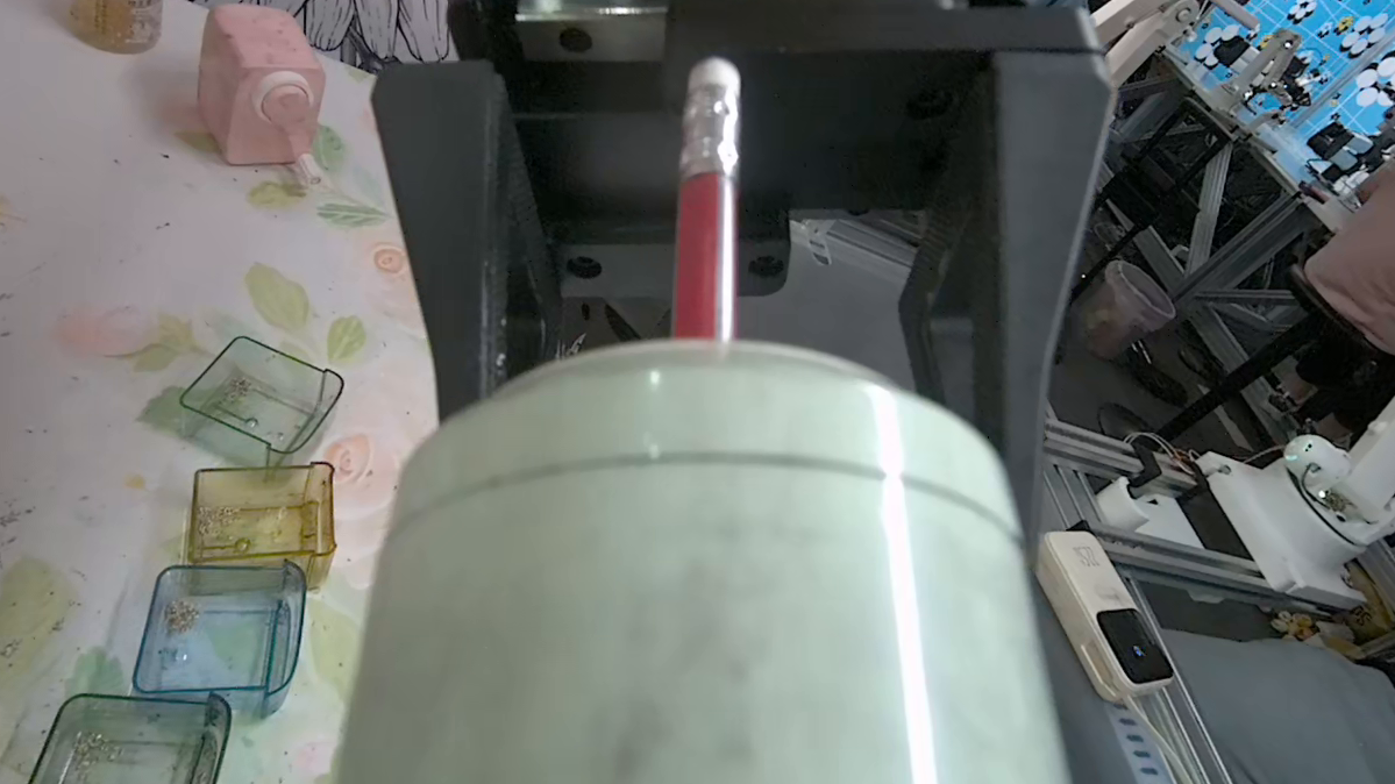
[INFO] sensor-to-pink sharpener at 257,61 distance: 48.6 centimetres.
[INFO] the pink sharpener at 257,61 width (real): 8.3 centimetres.
